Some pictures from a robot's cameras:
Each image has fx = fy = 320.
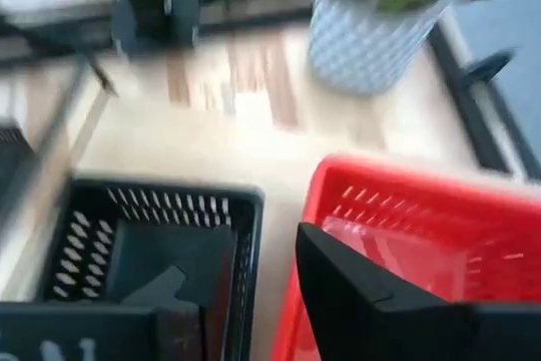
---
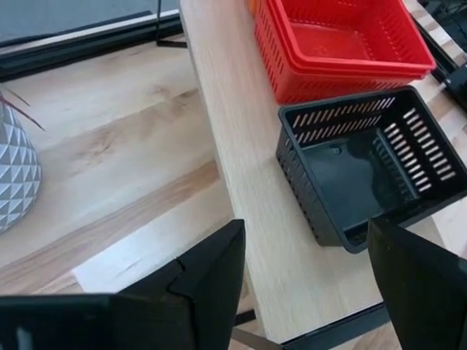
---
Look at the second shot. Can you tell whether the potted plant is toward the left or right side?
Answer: Left
